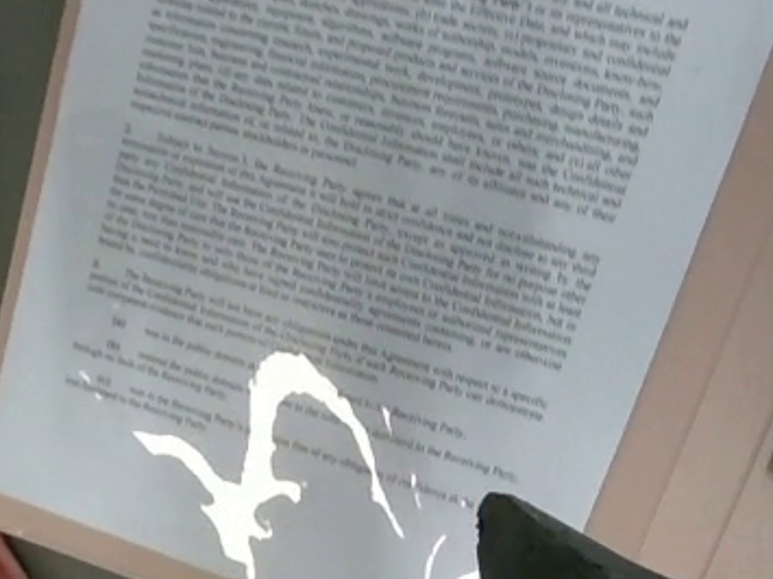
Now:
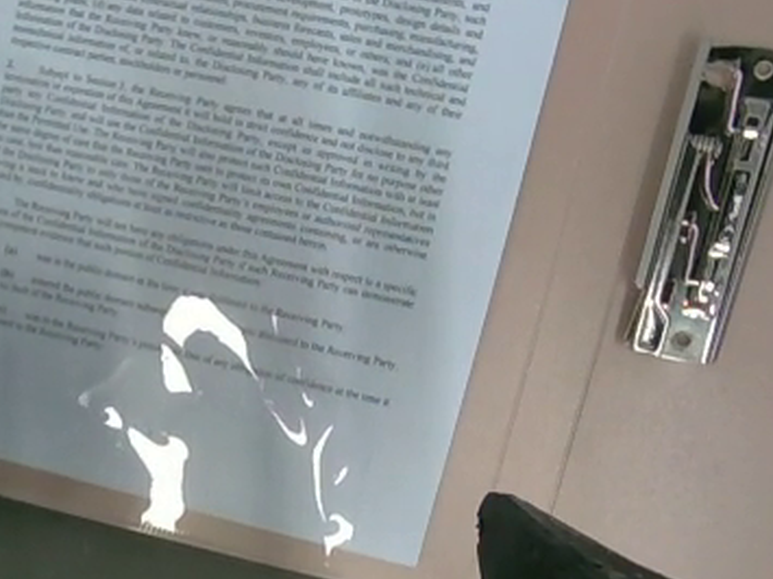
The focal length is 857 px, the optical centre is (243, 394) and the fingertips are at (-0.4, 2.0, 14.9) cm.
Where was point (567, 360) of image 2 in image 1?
[708, 491]
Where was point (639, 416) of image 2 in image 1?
out of view
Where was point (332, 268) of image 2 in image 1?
[456, 371]
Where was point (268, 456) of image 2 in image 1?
[375, 557]
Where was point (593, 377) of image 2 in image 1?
[736, 512]
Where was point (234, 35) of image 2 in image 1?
[368, 115]
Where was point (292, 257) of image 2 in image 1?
[414, 356]
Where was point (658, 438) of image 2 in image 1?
out of view
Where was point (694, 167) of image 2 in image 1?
out of view
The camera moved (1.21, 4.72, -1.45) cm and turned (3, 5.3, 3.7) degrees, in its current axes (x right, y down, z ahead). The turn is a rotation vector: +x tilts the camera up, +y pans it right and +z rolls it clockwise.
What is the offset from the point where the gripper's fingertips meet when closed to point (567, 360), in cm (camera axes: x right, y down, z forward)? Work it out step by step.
Same point in image 1: (708, 491)
Lens distortion: small
Corrected for the turn = (708, 491) rotated by (-3, -5.3, -3.7) degrees = (619, 505)
Shift in y = 505 − 360 = 145 px
Pixels from centre = 505 − 394 = 111 px
Depth = (focal length × move down − pixels from centre × move ahead) / shift = (857 × 4.72 − 111 × (-1.45)) / 145 = (4045.04 − (-160.95)) / 145 = 4205.99 / 145 = 29.0 cm
Right of the camera = (x − centre x) × depth / focal length = (567 − 243) × 29.0 / 857 = 11.0 cm
Down from the camera = (y − centre y) × depth / focal length = (360 − 394) × 29.0 / 857 = -1.2 cm
Offset = (right, down, depth) − fingertips = (11.0, -1.2, 29.0) − (-0.4, 2.0, 14.9) = (11.4, -3.2, 14.1) cm
Is that point where the fingertips would close? no
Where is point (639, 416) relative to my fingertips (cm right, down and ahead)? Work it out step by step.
Same point in image 1: out of view, so can't triangulate
Estimated depth ≈ 28.6 cm
Right of the camera = (x − centre x) × depth / focal length = (639 − 243) × 28.6 / 857 = 13.2 cm
Down from the camera = (y − centre y) × depth / focal length = (416 − 394) × 28.6 / 857 = 0.7 cm
Offset = (right, down, depth) − fingertips = (13.2, 0.7, 28.6) − (-0.4, 2.0, 14.9) = (13.6, -1.3, 13.7) cm
Is that point where the fingertips would close? no
